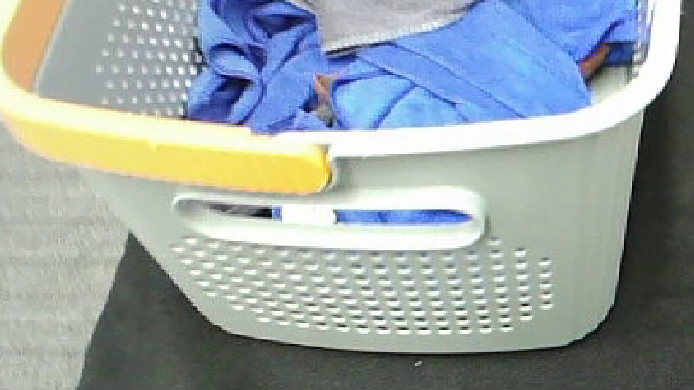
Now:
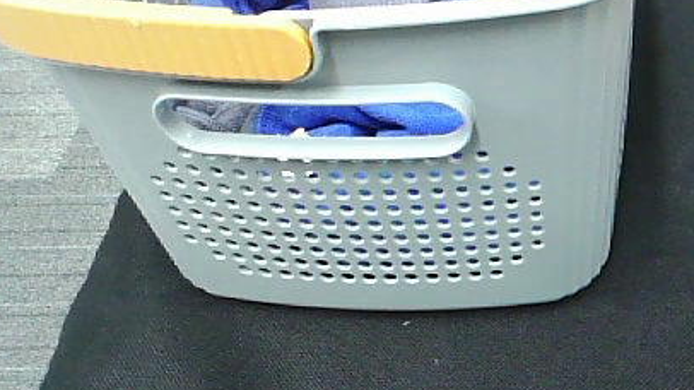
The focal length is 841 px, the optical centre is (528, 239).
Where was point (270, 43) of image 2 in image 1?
[289, 166]
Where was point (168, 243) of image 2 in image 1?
[186, 291]
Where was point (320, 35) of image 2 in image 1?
[337, 159]
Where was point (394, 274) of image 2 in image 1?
[406, 327]
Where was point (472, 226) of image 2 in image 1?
[483, 292]
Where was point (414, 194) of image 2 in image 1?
[427, 269]
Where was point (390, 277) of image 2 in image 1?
[403, 329]
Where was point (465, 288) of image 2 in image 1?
[476, 337]
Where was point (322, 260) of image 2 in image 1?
[337, 315]
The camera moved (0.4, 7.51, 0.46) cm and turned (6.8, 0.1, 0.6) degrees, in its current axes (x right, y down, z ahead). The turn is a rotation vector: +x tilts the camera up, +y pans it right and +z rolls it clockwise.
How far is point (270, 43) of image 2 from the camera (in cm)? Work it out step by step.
Match in image 1: (289, 166)
Lens distortion: small
With the camera's turn undone = (289, 166) rotated by (-6.8, -0.1, -0.6) degrees = (288, 268)
Shift in y = 268 - 43 = 225 px
Pixels from centre = 268 - 239 = 29 px
Depth = (focal length * move down - pixels from centre * move ahead) / shift = (841 * 7.51 - 29 * 0.46) / 225 = (6315.91 - 13.34) / 225 = 6302.57 / 225 = 28.0 cm
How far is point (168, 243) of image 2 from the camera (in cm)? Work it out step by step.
Match in image 1: (186, 291)
Lens distortion: small
With the camera's turn undone = (186, 291) rotated by (-6.8, -0.1, -0.6) degrees = (180, 396)
Shift in y = 396 - 243 = 153 px
Pixels from centre = 396 - 239 = 157 px
Depth = (focal length * move down - pixels from centre * move ahead) / shift = (841 * 7.51 - 157 * 0.46) / 153 = (6315.91 - 72.22) / 153 = 6243.69 / 153 = 40.8 cm
